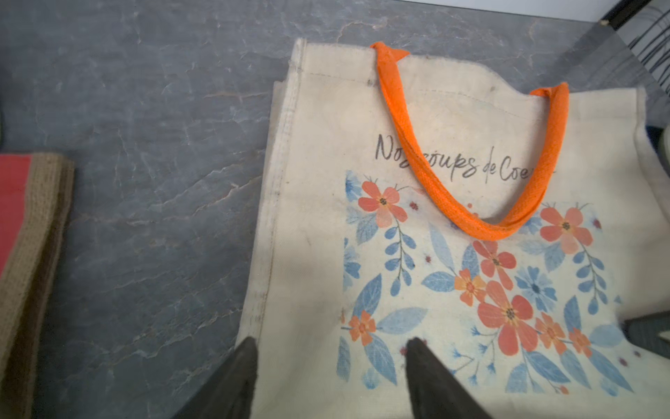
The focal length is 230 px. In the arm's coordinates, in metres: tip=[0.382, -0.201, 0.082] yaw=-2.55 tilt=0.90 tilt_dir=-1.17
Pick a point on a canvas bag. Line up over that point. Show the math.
Canvas bag: at (338, 264)
Going straight down, the gripper lands at: (312, 335)
Gap right in the picture ≈ 0.017 m
Gap up in the picture ≈ 0.043 m
Picture right, in the arm's axes = (cos(yaw), sin(yaw)) = (cos(-2.55), sin(-2.55)) = (-0.830, -0.558)
Picture up, in the arm's axes = (-sin(yaw), cos(yaw)) = (0.558, -0.830)
Move = gap right × picture right + gap up × picture up = 0.017 × (-0.830, -0.558) + 0.043 × (0.558, -0.830) = (0.010, -0.045) m
New position = tip + move = (0.382, -0.201) + (0.010, -0.045) = (0.392, -0.246) m
Length of the move = √(0.010² + (-0.045)²) = 0.046 m
Lined up already (within 0.02 m)? 0.046 ≥ 0.02, so no
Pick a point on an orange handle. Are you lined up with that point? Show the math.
Orange handle: at (482, 230)
Going straight down, the gripper lands at: (312, 335)
Gap right in the picture ≈ 0.130 m
Gap up in the picture ≈ 0.068 m
Picture right, in the arm's axes = (cos(yaw), sin(yaw)) = (cos(-2.55), sin(-2.55)) = (-0.830, -0.558)
Picture up, in the arm's axes = (-sin(yaw), cos(yaw)) = (0.558, -0.830)
Move = gap right × picture right + gap up × picture up = 0.130 × (-0.830, -0.558) + 0.068 × (0.558, -0.830) = (-0.070, -0.129) m
New position = tip + move = (0.382, -0.201) + (-0.070, -0.129) = (0.312, -0.330) m
Length of the move = √((-0.070)² + (-0.129)²) = 0.147 m
Lined up (within 0.02 m)? 0.147 ≥ 0.02, so no
